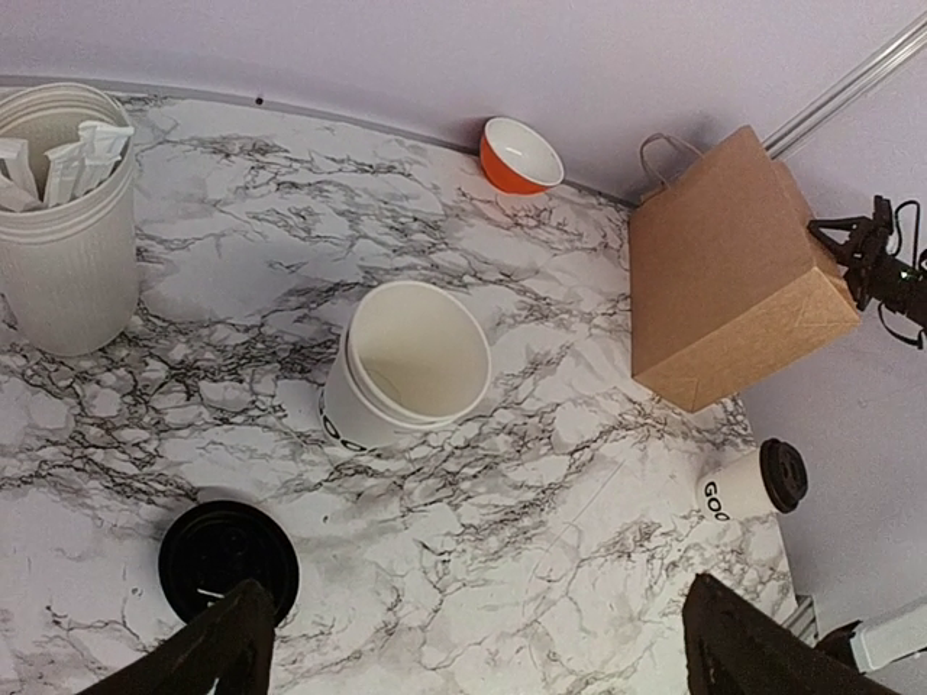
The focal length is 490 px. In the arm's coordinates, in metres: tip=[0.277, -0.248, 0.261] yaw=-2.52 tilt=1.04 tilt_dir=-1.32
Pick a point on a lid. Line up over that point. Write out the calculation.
Lid: pixel (223, 543)
Where the gripper would land: (286, 596)
Error right in the picture ≈ -0.043 m
Error up in the picture ≈ 0.029 m
Picture right, in the arm's axes = (cos(yaw), sin(yaw)) = (cos(-2.52), sin(-2.52)) = (-0.813, -0.582)
Picture up, in the arm's axes = (-sin(yaw), cos(yaw)) = (0.582, -0.813)
Move = error right × picture right + error up × picture up = -0.043 × (-0.813, -0.582) + 0.029 × (0.582, -0.813) = (0.052, 0.001) m
Goal = tip + move = (0.277, -0.248) + (0.052, 0.001) = (0.329, -0.247) m
Distance to move = √(0.052² + 0.001²) = 0.052 m
Lined up before the move (within 0.02 m)? 0.052 ≥ 0.02, so no
